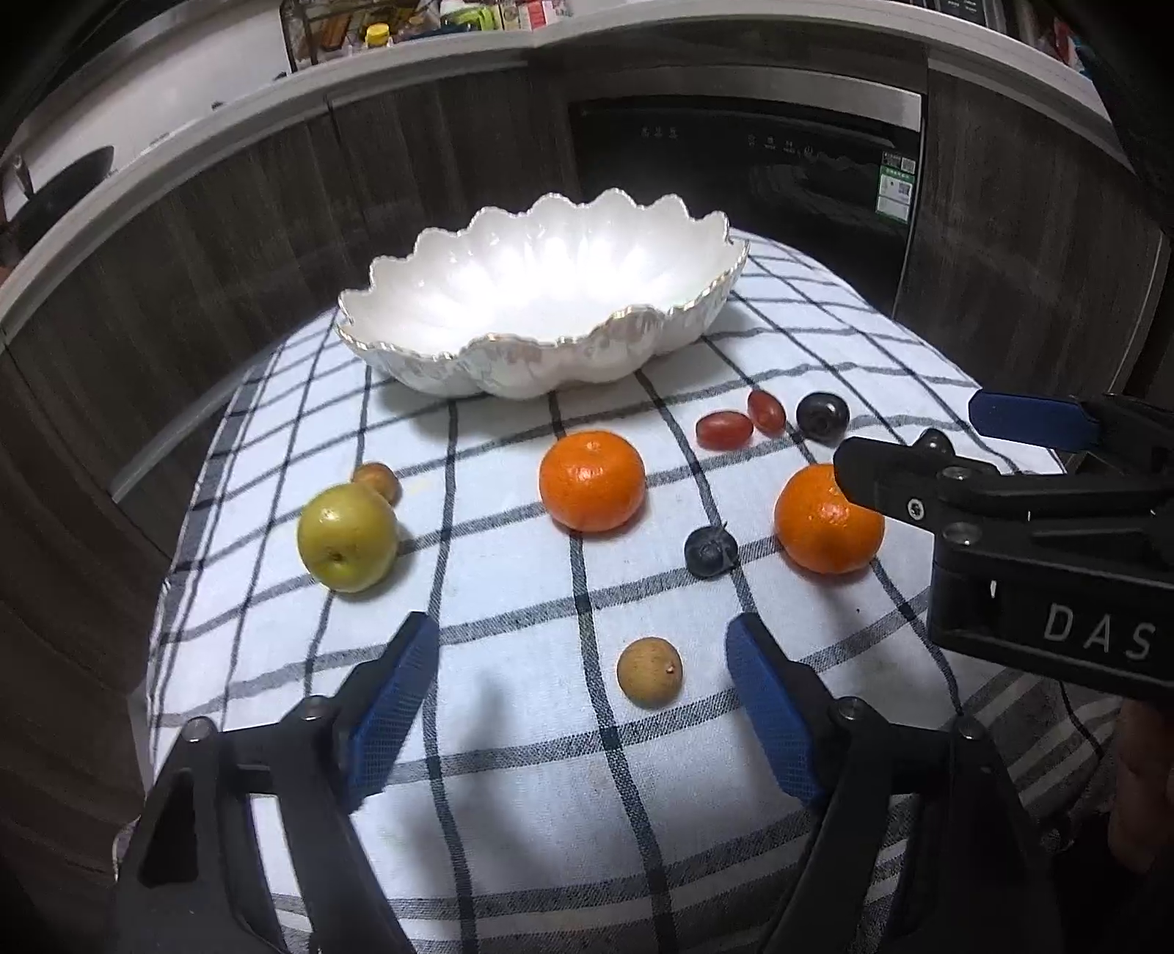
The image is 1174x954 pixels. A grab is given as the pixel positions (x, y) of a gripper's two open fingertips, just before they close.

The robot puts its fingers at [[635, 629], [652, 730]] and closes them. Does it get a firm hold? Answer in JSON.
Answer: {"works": true}

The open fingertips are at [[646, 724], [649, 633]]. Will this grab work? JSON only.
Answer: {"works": true}

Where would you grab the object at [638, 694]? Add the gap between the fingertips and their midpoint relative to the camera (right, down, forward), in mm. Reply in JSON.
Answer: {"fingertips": [[586, 677], [712, 674]], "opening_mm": 43, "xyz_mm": [24, 60, 145]}

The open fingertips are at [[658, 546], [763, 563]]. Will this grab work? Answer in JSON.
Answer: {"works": true}

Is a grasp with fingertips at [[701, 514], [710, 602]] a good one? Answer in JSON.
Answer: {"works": true}

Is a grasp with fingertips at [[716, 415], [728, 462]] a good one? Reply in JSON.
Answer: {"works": true}

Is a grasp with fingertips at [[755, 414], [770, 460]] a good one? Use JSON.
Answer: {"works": false, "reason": "slips"}

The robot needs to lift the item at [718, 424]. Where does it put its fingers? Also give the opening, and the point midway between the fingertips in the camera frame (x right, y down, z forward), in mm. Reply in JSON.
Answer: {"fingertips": [[713, 404], [741, 475]], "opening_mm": 55, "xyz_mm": [75, -32, 219]}

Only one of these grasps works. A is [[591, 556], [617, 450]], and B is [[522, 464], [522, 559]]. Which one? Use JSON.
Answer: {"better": "A", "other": "slips"}

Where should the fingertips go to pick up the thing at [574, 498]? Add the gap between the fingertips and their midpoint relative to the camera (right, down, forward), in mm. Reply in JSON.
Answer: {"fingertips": [[507, 514], [685, 499]], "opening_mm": 78, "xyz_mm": [7, 3, 194]}

